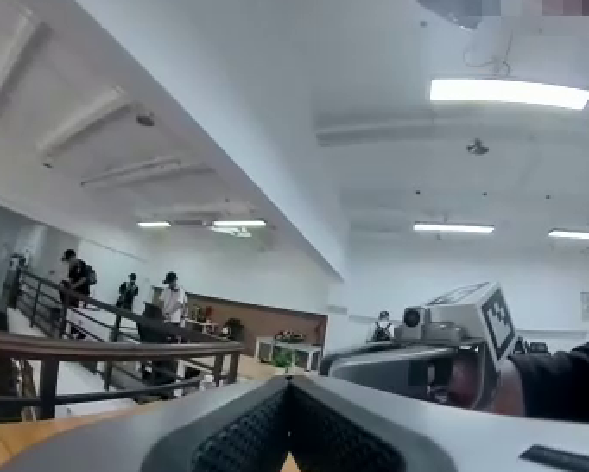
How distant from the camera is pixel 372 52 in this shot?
181.2 cm

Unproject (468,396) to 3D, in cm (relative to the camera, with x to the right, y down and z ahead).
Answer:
(14.7, 13.3, 17.3)

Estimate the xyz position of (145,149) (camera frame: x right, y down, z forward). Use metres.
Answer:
(-2.113, -1.260, 3.385)

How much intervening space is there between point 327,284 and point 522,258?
3401 millimetres

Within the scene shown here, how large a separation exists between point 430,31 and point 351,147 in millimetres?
1426

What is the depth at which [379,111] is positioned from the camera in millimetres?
2336

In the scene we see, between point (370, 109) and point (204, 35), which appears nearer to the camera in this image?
point (204, 35)

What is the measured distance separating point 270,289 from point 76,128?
399.9cm

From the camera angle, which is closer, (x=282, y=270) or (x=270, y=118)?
(x=270, y=118)

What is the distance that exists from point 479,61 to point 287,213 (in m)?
1.950

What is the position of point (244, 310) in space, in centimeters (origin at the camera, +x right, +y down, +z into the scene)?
(-95.2, 140.6, 477.3)

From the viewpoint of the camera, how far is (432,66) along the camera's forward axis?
5.838ft

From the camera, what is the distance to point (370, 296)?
410.1 cm

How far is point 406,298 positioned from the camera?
3.928 meters

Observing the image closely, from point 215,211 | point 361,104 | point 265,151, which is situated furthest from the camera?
point 215,211

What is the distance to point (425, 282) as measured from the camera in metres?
3.931

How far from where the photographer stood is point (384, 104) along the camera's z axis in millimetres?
2255

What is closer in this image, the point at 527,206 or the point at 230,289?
the point at 527,206

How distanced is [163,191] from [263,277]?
241.1 centimetres

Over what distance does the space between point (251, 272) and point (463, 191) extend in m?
3.766

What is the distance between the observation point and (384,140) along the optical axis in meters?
2.623

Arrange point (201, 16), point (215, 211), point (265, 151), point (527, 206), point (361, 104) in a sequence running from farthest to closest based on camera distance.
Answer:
point (215, 211) → point (527, 206) → point (361, 104) → point (265, 151) → point (201, 16)

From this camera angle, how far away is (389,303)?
397.8cm
